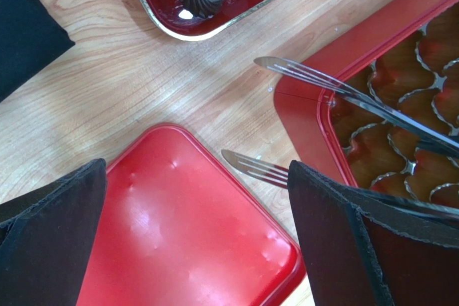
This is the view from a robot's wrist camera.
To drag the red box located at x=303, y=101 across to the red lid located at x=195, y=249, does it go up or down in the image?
Down.
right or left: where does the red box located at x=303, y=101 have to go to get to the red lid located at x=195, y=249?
Left.
